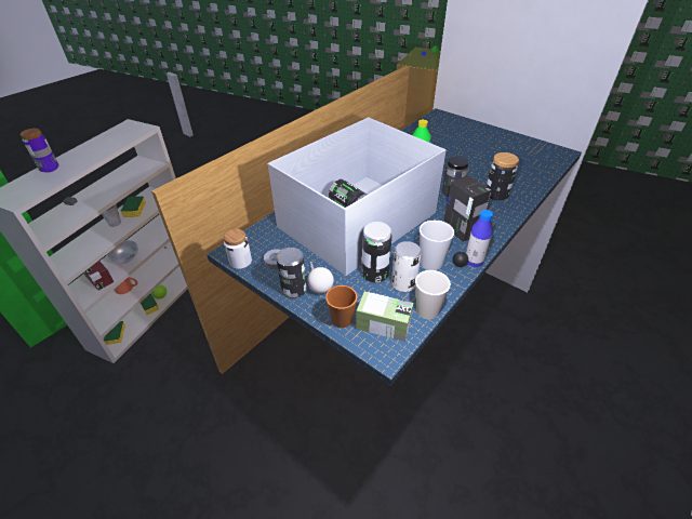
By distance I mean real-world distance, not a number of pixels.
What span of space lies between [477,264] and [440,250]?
0.443ft

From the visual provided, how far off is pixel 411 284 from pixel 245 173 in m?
0.70

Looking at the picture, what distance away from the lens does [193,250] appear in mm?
1399

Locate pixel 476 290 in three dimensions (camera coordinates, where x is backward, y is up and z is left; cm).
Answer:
(-217.1, -15.6, -66.0)

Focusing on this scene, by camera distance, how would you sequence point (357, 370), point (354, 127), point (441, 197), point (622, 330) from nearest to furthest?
point (354, 127) → point (441, 197) → point (357, 370) → point (622, 330)

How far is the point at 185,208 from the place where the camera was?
1303 millimetres

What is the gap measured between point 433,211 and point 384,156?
0.24 metres

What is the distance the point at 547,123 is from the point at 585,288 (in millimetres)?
953

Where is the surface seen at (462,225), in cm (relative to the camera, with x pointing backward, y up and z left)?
(-122.7, 9.8, -33.3)

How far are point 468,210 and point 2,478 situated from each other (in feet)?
6.03

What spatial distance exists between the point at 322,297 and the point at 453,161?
2.047 ft

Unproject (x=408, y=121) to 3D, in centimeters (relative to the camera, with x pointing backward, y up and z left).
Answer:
(-253.3, 81.5, -36.8)

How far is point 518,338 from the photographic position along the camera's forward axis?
1.95 meters

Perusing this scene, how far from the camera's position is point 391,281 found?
1117mm

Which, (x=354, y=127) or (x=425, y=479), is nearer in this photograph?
(x=354, y=127)

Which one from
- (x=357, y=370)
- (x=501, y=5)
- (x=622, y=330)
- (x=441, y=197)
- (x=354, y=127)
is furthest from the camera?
(x=622, y=330)

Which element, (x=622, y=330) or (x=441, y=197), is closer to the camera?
(x=441, y=197)

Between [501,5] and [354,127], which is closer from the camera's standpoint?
[354,127]

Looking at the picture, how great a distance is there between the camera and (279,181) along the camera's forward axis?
1.16 meters

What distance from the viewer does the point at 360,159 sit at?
4.714 ft

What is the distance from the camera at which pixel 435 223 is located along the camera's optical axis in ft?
3.76

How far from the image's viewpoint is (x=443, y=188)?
1.41m

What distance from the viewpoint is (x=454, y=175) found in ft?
4.44
